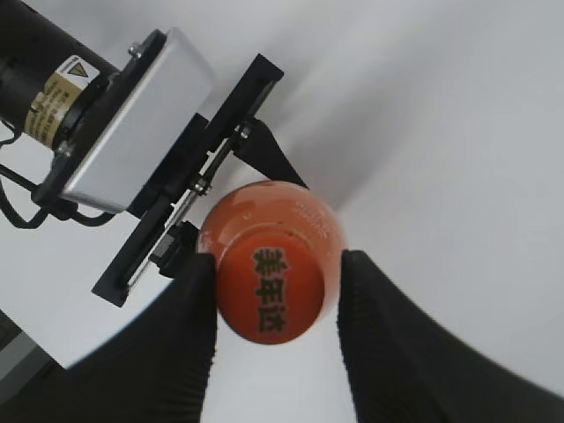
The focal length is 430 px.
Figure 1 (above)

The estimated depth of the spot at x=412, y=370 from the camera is 2.7 inches.
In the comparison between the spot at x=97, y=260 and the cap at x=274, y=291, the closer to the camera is the cap at x=274, y=291.
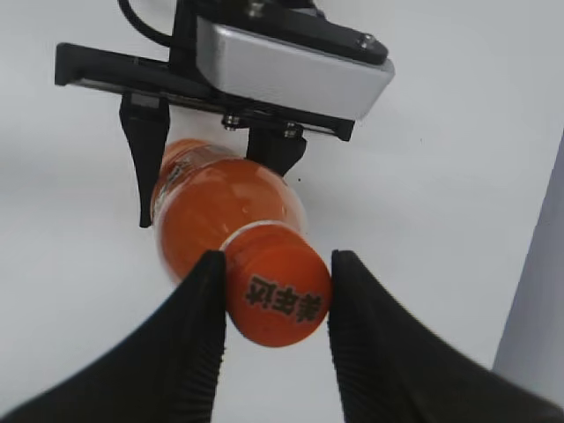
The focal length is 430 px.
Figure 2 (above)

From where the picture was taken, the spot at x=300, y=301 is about 4.5 inches away.
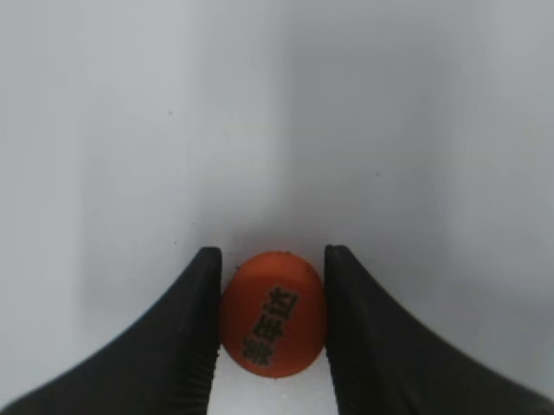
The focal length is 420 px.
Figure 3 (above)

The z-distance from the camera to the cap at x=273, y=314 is 4.2 inches.
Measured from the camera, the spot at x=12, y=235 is 5.1 inches away.
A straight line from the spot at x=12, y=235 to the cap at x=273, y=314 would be 3.3 inches long.
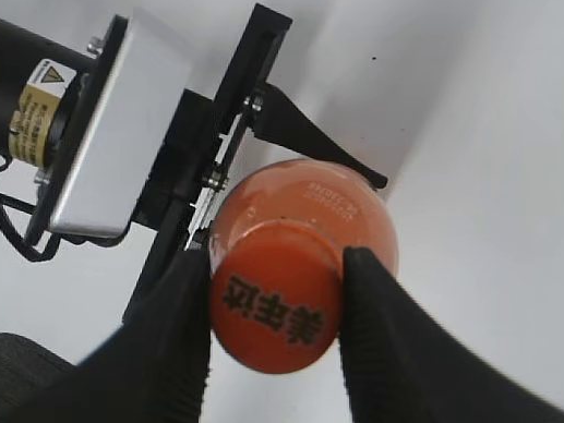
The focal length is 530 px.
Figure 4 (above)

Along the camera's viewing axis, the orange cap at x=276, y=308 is 4.4 inches out.
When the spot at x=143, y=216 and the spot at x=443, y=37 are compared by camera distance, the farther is the spot at x=443, y=37.
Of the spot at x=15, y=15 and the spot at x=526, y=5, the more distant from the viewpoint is the spot at x=15, y=15.
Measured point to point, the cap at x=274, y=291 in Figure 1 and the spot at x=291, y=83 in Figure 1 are 10.3 inches apart.
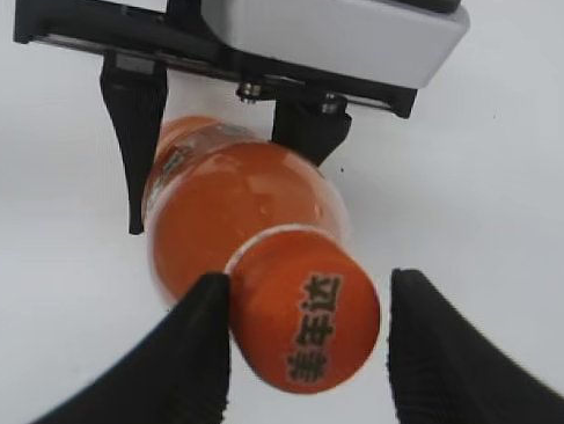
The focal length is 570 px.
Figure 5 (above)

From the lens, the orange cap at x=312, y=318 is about 4.4 inches away.
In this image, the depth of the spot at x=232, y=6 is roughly 5.7 inches.
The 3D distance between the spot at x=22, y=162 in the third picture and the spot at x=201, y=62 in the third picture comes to 2.4 inches.
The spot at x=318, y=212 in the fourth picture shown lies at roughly 5.7 inches from the camera.
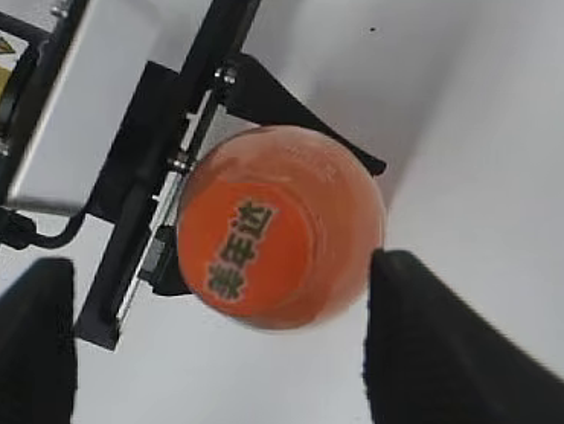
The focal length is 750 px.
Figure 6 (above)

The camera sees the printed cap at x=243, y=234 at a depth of 6.3 inches.
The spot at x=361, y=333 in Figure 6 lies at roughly 15.7 inches from the camera.
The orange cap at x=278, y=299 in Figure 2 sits 4.5 inches from the camera.
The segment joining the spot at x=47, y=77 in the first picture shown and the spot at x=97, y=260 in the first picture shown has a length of 7.3 inches.
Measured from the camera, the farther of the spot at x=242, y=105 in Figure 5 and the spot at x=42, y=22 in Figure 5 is the spot at x=242, y=105 in Figure 5.
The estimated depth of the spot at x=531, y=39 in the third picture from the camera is 4.4 inches.
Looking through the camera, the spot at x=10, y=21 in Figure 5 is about 11.9 inches away.
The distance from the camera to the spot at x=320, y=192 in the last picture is 6.8 inches.
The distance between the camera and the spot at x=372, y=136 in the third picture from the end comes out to 13.4 inches.
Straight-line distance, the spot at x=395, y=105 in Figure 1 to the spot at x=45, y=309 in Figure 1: 12.9 inches.
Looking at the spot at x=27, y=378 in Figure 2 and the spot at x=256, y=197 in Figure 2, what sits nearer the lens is the spot at x=256, y=197 in Figure 2.
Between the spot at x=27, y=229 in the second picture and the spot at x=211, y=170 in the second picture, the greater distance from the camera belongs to the spot at x=27, y=229 in the second picture.
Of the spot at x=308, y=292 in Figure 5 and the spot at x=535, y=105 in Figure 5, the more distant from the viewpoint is the spot at x=535, y=105 in Figure 5.
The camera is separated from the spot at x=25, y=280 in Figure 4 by 15.4 inches.
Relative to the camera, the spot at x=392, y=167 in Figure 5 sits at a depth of 14.6 inches.
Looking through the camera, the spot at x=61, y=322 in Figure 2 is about 12.9 inches away.
